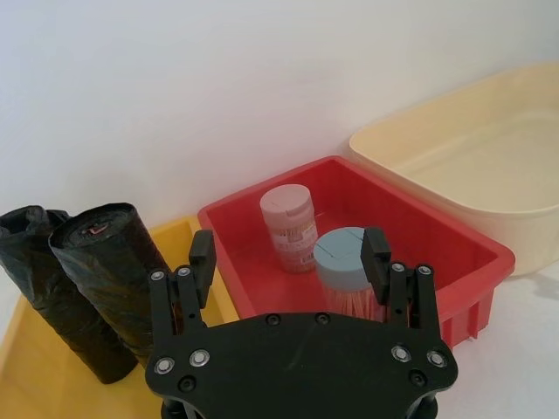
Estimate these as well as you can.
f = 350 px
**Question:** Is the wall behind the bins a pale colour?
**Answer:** Yes, the wall is pale.

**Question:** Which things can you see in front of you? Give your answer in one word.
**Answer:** Containers

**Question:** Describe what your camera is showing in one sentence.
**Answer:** A black gripper is in front of a red bin holding two small lidded containers, with a yellow bin holding black plastic rolls on the left and an empty cream tub on the right.

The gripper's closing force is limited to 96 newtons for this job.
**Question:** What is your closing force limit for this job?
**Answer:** My closing force limit is 96 newtons.

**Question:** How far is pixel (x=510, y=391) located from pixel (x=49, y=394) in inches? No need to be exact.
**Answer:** 14 inches.

